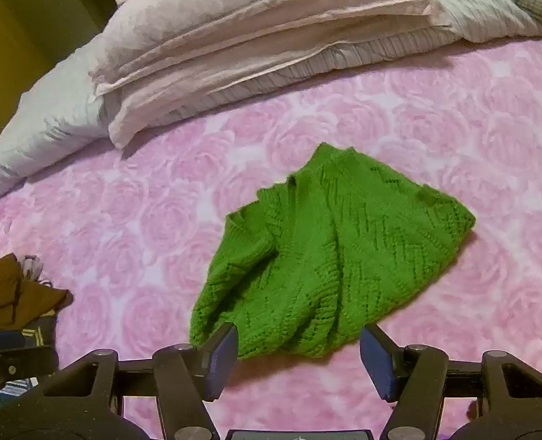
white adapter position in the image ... No white adapter visible
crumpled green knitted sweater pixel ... (330, 258)
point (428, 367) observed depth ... 8.0 centimetres
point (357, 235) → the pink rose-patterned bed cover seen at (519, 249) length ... 22.9 centimetres
